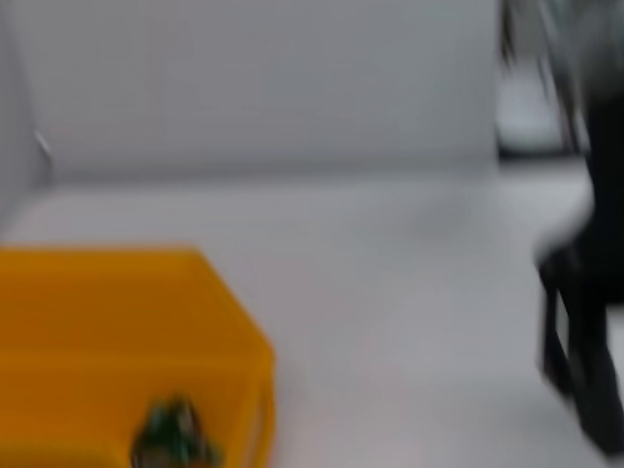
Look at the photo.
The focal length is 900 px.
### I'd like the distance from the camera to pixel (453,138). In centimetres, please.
76.8 centimetres

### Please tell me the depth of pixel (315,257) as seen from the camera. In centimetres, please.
73.0 centimetres

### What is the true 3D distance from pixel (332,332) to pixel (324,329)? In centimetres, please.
0.7 centimetres

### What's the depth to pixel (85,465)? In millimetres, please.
340 millimetres

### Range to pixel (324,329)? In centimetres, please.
63.8 centimetres

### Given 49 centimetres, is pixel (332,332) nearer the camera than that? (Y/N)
N

